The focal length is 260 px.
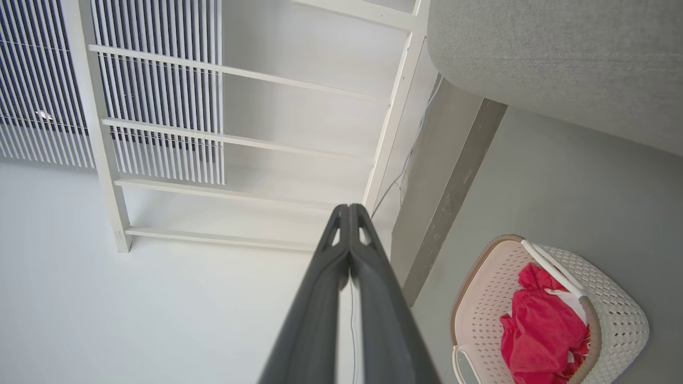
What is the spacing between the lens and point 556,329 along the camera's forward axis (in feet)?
1.191

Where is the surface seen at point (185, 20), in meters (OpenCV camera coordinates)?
(-0.379, -0.416, 0.623)

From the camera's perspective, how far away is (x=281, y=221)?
3.340ft

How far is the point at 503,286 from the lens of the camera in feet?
1.658

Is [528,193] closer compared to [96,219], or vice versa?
[528,193]

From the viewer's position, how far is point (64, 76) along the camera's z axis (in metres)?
0.700

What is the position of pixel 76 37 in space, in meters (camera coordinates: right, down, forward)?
(-0.622, -0.363, 0.581)

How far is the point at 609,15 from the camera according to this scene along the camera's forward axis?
0.415 feet

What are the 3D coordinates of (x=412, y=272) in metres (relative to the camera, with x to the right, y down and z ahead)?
(0.248, 0.282, 0.913)

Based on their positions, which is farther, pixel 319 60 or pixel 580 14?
pixel 319 60

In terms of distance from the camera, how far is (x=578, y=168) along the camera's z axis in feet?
1.385

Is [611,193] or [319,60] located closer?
[611,193]

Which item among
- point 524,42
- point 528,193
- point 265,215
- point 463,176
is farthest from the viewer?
point 265,215

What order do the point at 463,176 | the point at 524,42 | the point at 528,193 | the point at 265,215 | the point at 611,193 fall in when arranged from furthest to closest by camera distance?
the point at 265,215 → the point at 463,176 → the point at 528,193 → the point at 611,193 → the point at 524,42

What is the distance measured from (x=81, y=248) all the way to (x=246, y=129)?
2.214 ft

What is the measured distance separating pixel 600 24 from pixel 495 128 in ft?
1.785

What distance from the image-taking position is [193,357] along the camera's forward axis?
33.06 inches

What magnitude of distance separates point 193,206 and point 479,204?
0.930m

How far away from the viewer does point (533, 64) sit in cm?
19.6

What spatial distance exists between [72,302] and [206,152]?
2.127 ft

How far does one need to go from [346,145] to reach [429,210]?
0.345 meters

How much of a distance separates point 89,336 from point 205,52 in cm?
93.4

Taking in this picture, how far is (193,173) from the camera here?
0.838 metres
